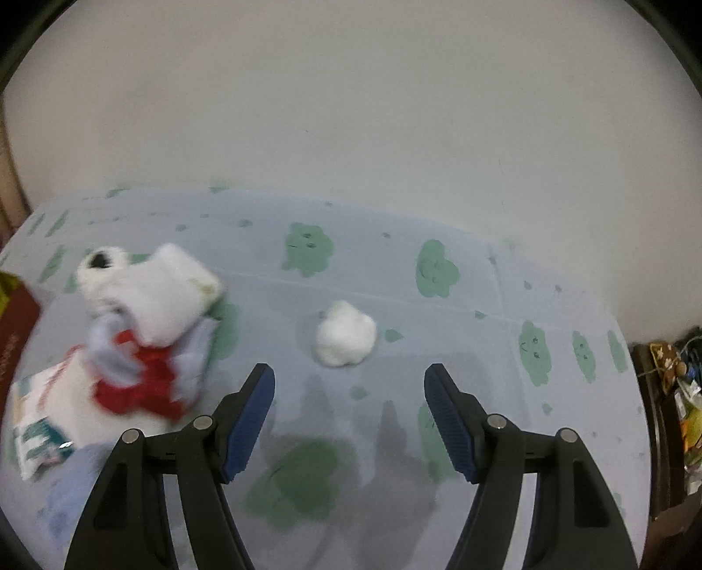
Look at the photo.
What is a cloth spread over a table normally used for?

Protecting or decorating the table

Straight-line distance, the white cotton ball located at (347, 333) to the white plush located at (149, 290) (cm)?

The white cotton ball located at (347, 333) and the white plush located at (149, 290) sit about 12.7 cm from each other.

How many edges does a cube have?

Twelve edges

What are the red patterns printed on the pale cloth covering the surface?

The patterns printed on the cloth are green, not red.

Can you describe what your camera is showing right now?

Two dark gripper fingers reach over a surface covered with a pale cloth that has green patterns on it. A small white fluffy object sits by itself near the middle, while a blurry pile of white, grey and red items is on the left. A plain light wall rises behind the surface, and some clutter shows at the right edge.

What distance separates the spot at pixel (279, 301) from the spot at pixel (465, 283) (cm)?

The distance of the spot at pixel (279, 301) from the spot at pixel (465, 283) is about 17.0 cm.

Kindly provide the distance between the spot at pixel (433, 461) and the spot at pixel (402, 343). I need it in cm.

Between the spot at pixel (433, 461) and the spot at pixel (402, 343), the distance is 8.9 cm.

Which one is farther, camera-wise: the white plush located at (149, 290) or the spot at pixel (465, 283)?

In this photo, of the white plush located at (149, 290) and the spot at pixel (465, 283), the more distant one is the spot at pixel (465, 283).

